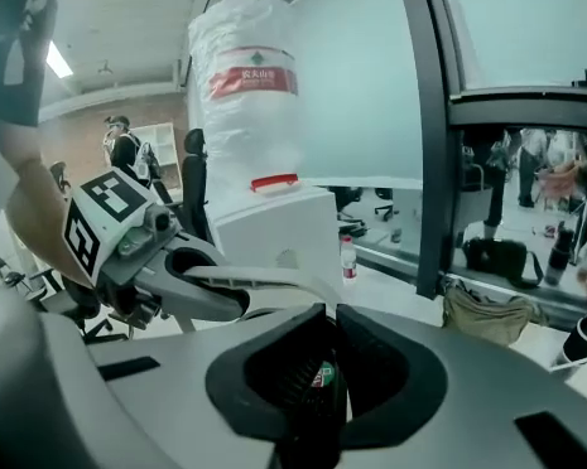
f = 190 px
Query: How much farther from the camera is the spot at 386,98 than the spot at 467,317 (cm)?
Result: 19.1
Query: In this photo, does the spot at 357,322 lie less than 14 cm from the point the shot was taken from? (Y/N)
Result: Y
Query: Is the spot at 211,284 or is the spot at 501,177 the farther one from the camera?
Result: spot at 501,177
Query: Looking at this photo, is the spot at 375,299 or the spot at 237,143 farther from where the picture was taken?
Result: spot at 375,299
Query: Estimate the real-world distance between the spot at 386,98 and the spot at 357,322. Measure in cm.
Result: 79.2
